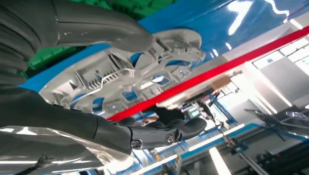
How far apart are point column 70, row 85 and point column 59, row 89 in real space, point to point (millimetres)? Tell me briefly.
~23mm
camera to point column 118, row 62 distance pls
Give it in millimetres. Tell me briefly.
Estimated at 309mm.
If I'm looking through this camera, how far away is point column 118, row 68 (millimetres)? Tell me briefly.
311mm.
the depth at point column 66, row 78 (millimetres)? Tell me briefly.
Close to 297mm.
